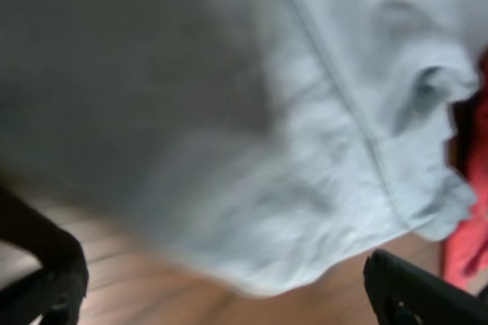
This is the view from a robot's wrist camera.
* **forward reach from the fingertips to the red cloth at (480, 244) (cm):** 22.5
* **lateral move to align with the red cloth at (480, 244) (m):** right: 0.332
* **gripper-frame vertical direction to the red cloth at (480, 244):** down
